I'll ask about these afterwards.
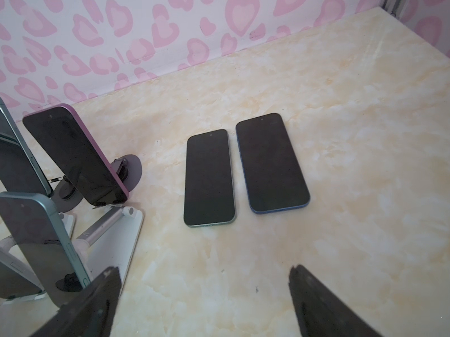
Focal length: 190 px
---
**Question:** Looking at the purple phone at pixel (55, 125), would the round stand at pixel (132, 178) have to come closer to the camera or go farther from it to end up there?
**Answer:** closer

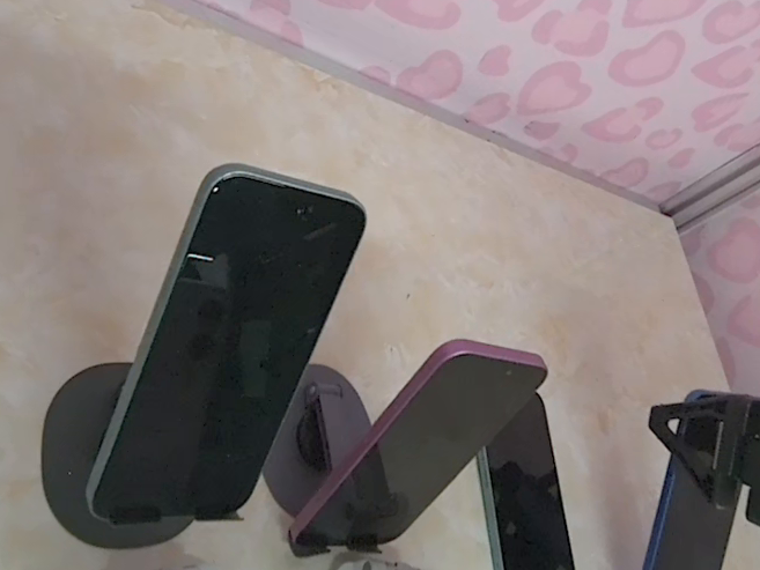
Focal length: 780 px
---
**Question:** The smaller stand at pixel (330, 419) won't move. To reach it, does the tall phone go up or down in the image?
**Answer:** down

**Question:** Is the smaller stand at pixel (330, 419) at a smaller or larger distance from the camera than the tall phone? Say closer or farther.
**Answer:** farther

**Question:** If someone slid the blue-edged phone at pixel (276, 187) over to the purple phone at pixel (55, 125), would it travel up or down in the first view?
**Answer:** up

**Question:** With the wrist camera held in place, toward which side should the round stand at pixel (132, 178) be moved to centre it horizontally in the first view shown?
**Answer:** right

